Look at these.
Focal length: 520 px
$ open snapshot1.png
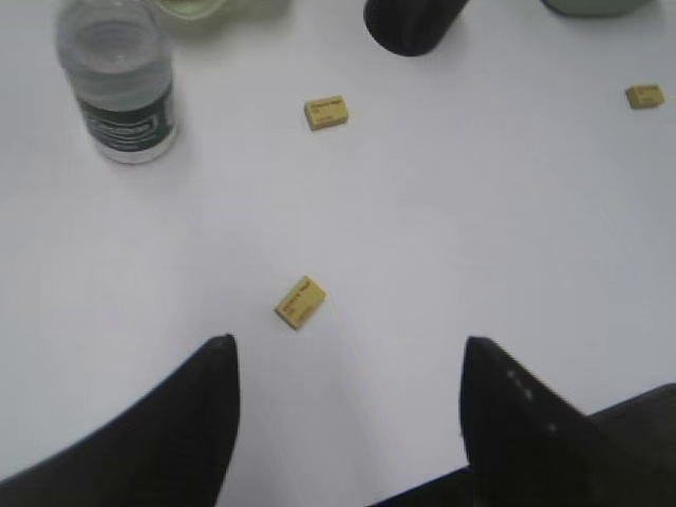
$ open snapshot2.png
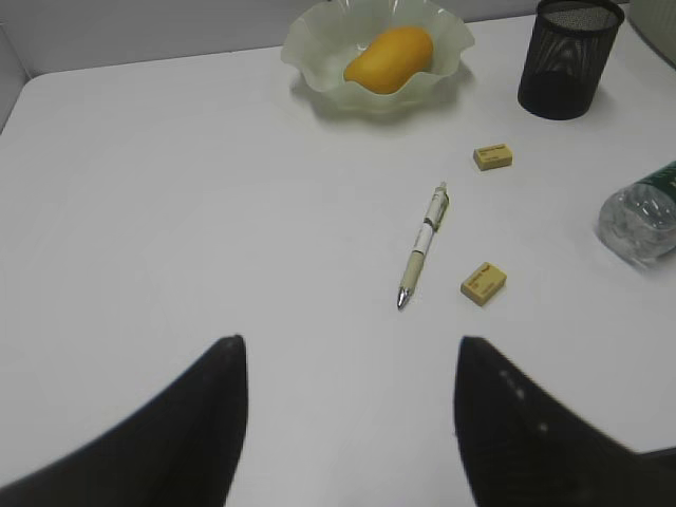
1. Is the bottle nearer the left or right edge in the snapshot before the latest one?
left
